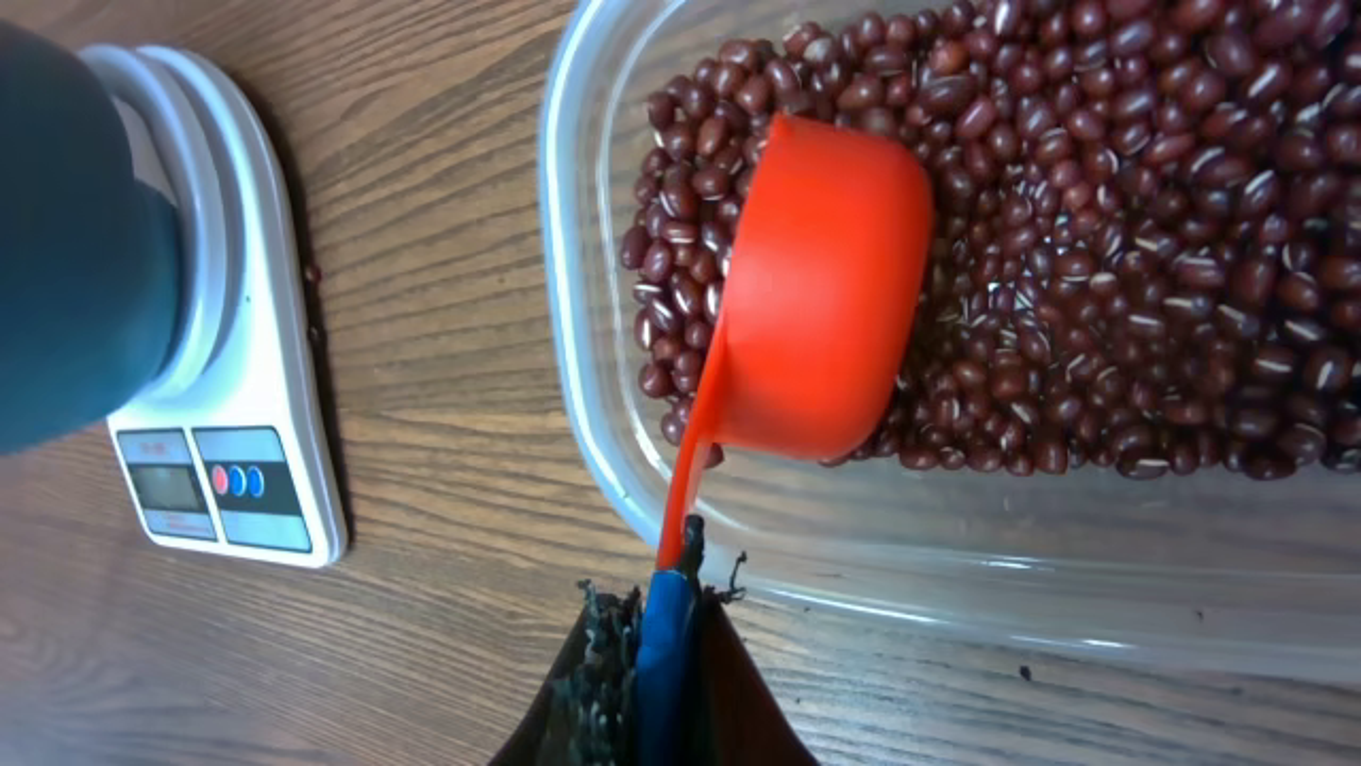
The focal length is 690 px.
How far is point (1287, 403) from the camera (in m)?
0.11
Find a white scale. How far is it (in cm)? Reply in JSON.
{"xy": [220, 435], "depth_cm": 29.2}
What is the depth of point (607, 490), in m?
0.13
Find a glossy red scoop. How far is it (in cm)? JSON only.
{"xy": [834, 230], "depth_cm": 10.7}
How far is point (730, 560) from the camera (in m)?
0.20
